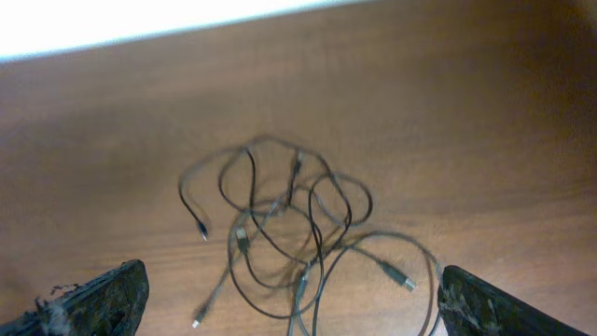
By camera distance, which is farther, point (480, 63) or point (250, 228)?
point (480, 63)

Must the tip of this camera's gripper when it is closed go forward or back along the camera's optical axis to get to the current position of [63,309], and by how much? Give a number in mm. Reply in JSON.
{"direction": "back", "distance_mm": 32}

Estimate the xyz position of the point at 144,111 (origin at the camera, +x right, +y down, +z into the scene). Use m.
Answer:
(-0.256, -0.094, 0.509)

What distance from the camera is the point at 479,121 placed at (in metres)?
0.457

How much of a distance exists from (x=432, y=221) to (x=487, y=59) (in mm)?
294

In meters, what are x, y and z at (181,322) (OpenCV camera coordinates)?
(-0.150, 0.203, 0.393)

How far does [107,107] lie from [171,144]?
14.5 centimetres

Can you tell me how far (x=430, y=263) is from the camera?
0.395 meters

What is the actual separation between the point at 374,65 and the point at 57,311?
0.519m

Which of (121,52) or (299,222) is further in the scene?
(121,52)

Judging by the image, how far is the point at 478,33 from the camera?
51.2 centimetres

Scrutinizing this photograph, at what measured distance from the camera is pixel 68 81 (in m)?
0.544

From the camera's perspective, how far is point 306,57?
52.2cm

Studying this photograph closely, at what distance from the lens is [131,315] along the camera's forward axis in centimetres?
8.6

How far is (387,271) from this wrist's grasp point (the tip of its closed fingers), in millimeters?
335

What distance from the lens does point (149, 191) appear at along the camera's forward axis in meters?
0.459

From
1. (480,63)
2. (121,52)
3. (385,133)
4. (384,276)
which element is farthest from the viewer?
(121,52)

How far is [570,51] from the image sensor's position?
0.487 m

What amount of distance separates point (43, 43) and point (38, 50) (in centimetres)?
2.6

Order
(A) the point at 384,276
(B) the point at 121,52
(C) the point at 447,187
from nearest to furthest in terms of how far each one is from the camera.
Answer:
1. (A) the point at 384,276
2. (C) the point at 447,187
3. (B) the point at 121,52

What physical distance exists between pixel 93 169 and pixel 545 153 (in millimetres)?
684

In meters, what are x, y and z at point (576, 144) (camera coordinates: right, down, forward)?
(0.406, -0.033, 0.434)

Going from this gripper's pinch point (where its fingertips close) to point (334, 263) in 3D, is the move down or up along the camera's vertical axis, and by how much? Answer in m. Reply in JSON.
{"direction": "down", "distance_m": 0.094}

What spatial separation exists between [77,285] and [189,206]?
7.27 inches

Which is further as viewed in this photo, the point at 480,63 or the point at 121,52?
the point at 121,52

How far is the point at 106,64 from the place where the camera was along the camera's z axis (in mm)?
551

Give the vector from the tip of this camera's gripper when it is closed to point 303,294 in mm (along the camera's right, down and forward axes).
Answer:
(10, 131, 299)
